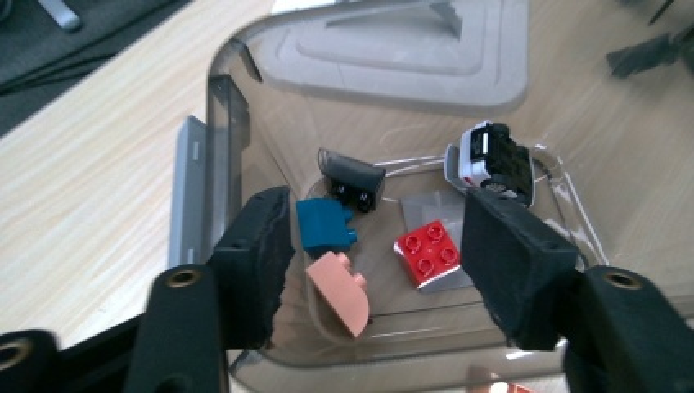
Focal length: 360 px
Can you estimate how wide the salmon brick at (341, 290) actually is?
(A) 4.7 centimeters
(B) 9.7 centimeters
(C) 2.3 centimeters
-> C
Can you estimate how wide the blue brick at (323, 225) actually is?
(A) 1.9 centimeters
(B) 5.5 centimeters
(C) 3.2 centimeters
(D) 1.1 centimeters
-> C
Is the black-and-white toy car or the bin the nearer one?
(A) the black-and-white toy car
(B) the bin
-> B
